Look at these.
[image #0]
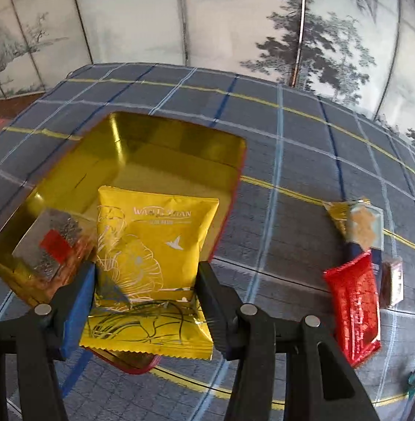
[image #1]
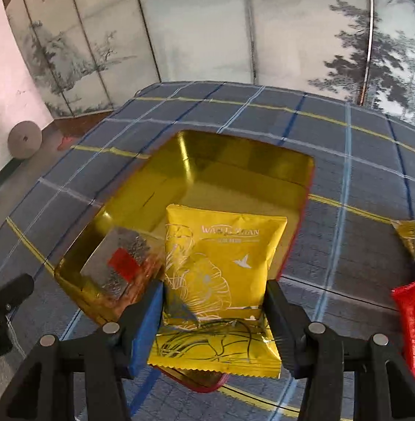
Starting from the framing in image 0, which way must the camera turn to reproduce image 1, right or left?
Left.
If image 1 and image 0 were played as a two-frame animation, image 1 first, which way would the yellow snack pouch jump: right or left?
Left.
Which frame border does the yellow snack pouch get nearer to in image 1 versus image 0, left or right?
Right.
